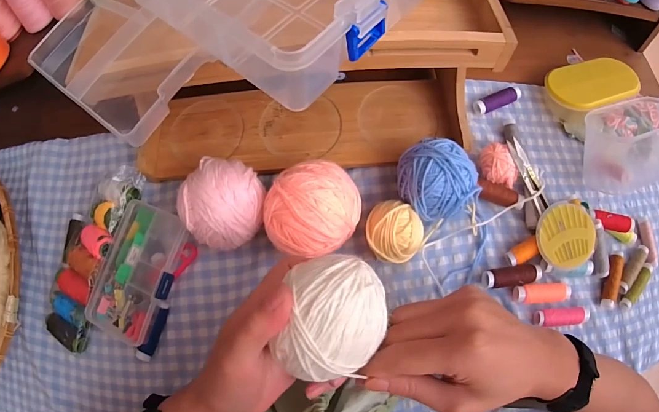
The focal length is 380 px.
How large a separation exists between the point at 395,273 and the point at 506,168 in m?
0.14

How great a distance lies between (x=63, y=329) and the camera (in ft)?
0.96

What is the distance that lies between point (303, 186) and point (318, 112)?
0.384 feet

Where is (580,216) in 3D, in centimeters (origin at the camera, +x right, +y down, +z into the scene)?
(23.9, 1.4, 30.3)

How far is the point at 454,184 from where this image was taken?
0.29 metres

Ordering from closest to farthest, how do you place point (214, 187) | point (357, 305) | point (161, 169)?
point (357, 305) < point (214, 187) < point (161, 169)

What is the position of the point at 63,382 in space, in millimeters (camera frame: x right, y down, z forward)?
(-281, 196, 299)

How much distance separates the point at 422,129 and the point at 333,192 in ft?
0.44

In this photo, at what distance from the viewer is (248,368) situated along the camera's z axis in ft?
0.65

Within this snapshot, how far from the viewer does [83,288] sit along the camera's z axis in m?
0.30

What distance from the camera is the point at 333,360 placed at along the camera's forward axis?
0.625 ft

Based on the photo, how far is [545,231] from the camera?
313 millimetres

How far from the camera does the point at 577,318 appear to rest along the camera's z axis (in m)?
0.29

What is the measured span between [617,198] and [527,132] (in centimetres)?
13.7

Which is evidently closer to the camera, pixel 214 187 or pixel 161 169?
pixel 214 187

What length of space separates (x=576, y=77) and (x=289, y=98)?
35.9 centimetres

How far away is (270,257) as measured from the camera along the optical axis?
335 mm

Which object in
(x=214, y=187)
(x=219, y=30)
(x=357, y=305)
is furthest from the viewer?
(x=214, y=187)

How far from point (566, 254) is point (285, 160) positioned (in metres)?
0.28

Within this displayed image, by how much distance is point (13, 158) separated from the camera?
1.235 feet

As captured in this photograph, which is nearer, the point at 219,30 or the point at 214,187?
the point at 219,30

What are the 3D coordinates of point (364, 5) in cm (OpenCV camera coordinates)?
(1.7, -9.0, 15.3)
